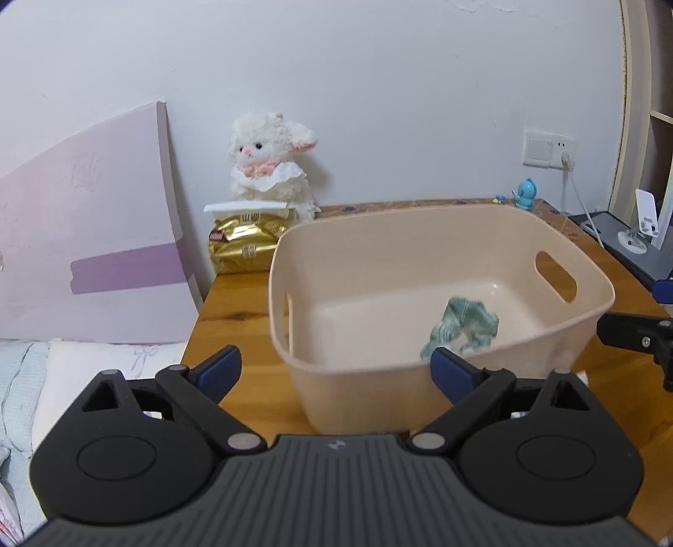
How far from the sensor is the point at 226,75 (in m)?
0.496

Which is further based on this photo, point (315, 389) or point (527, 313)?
point (527, 313)

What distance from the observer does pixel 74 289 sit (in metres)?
0.607

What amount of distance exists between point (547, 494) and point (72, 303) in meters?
0.959

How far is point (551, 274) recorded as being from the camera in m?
0.414

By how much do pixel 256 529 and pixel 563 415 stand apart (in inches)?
2.85

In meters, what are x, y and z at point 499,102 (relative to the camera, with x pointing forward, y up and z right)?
(0.546, 0.375, 0.354)

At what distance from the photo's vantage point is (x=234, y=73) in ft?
1.623

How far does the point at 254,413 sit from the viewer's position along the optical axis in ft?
0.901

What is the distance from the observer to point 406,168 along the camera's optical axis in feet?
2.071

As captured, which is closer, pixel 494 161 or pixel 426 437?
pixel 426 437

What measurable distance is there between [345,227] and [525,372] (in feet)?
0.755

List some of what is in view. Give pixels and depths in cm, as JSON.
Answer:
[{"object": "beige basket", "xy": [378, 396], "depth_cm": 19.3}, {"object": "green plaid scrunchie", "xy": [463, 328], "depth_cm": 30.1}]

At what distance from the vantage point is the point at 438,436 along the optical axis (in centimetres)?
6.1

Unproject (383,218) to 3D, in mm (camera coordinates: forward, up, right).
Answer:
(341, 62, 51)

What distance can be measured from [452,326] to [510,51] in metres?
0.620

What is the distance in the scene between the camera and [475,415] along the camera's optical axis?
68 mm

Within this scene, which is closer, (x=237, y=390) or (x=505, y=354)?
(x=505, y=354)
